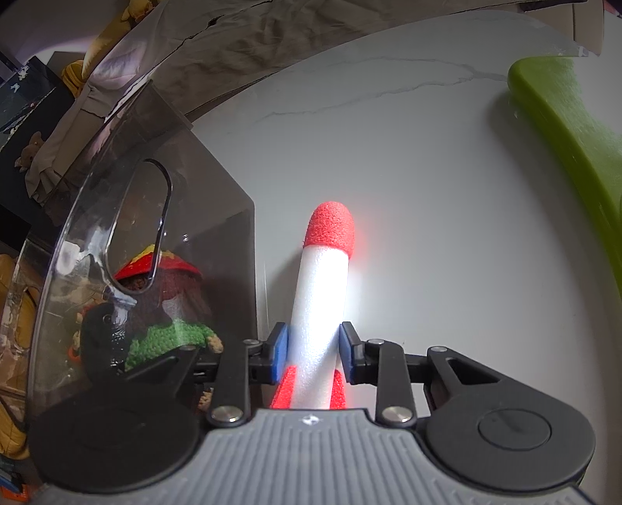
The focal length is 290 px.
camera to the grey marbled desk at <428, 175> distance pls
18.7 centimeters
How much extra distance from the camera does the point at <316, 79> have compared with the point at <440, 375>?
24.5 centimeters
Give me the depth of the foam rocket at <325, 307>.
13.2 centimeters
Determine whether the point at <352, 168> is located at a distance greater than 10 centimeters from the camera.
yes
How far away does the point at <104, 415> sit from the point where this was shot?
4.7 centimeters
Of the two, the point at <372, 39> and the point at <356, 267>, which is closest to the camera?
the point at <356, 267>
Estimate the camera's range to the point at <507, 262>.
14.0 centimeters
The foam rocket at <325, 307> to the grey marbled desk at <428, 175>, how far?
12.5 centimeters
